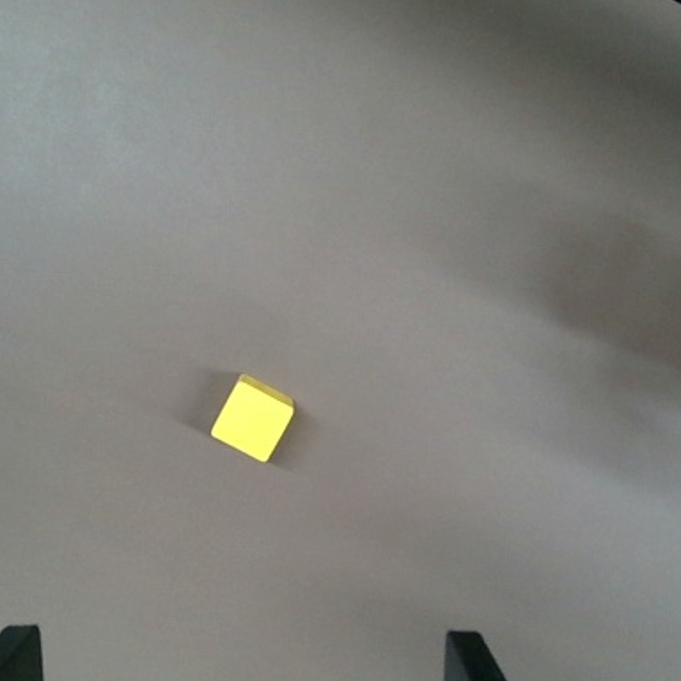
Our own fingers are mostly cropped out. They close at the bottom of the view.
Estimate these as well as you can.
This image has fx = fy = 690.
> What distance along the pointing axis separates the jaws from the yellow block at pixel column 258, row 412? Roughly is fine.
37 cm
